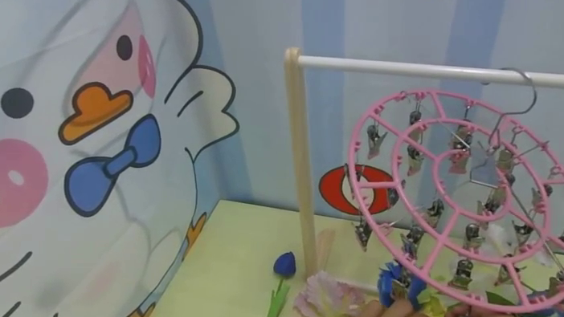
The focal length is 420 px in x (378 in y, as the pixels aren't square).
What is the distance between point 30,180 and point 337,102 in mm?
396

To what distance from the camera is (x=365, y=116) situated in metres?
0.462

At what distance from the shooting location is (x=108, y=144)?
0.473 m

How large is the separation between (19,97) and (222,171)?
18.03 inches

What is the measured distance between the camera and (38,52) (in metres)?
0.366

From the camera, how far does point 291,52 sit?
1.285 ft

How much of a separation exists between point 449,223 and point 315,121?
0.937ft

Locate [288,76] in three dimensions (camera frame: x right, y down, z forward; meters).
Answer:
(0.007, -0.089, 0.404)

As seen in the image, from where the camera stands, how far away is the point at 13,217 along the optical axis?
1.242 feet

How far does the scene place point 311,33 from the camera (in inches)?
21.44

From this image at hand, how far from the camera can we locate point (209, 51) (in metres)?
0.616

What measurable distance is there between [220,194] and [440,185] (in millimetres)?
498

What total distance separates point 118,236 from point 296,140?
261 mm

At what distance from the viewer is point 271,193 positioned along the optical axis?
0.826 m

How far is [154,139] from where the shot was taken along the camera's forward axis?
54.5cm

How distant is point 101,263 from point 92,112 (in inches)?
8.19

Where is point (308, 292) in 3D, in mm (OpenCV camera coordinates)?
(40, 226, 639)

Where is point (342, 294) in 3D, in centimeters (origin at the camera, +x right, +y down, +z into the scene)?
(8.8, 21.8, 60.7)
